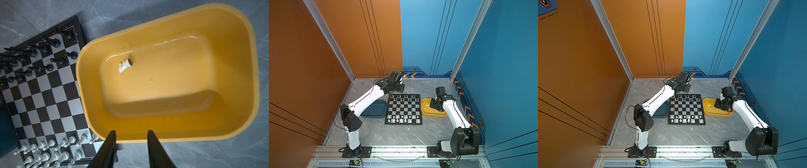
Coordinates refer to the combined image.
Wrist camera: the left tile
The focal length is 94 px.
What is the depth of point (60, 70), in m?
0.222
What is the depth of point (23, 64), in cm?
24.4
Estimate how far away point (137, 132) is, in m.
0.166
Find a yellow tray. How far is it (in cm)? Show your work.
Pixel: (240, 73)
Edges: (158, 18), (183, 141)
Apparent size = √((183 − 158)² + (141 − 18)²) = 126 px
Actual size ≈ 16.4 cm
Distance = focal length × actual size / apparent size = 94 × 16.4 / 126 = 12.2 cm
